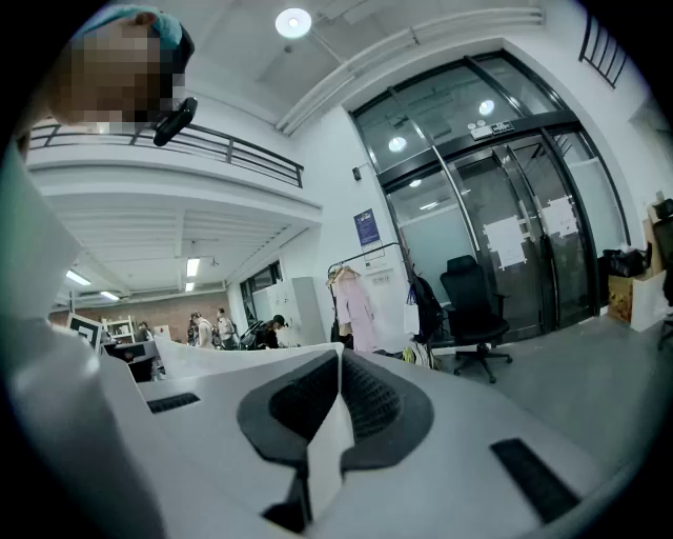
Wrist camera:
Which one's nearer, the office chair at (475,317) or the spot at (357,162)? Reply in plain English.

The office chair at (475,317) sits closer.

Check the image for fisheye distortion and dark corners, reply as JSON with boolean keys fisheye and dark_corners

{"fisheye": true, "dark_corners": true}

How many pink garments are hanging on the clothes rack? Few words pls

Just one

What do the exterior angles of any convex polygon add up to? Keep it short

360 degrees

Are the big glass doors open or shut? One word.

Shut

